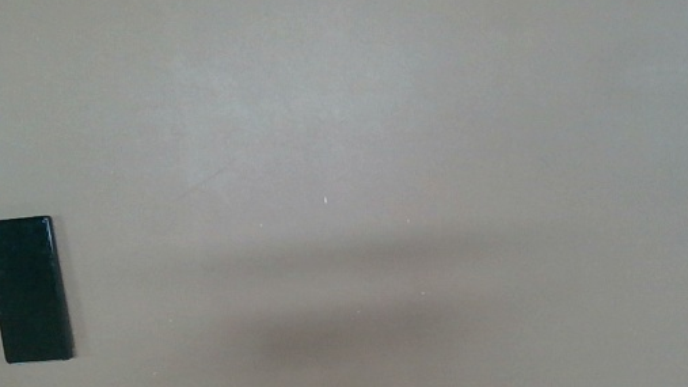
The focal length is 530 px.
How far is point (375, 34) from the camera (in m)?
0.523
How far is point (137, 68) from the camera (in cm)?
52.8
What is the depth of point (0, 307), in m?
0.562
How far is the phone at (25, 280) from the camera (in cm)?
57.5
